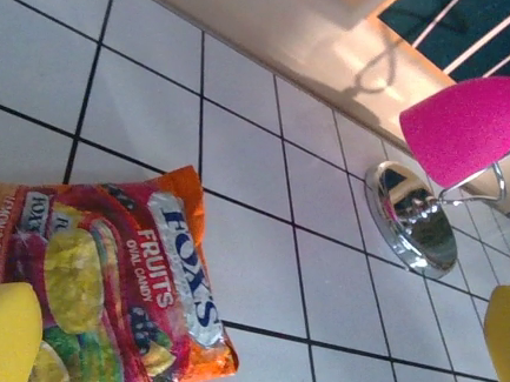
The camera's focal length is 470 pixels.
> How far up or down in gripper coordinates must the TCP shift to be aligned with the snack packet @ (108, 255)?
9.2 cm down
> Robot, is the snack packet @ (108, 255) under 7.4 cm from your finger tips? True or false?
false
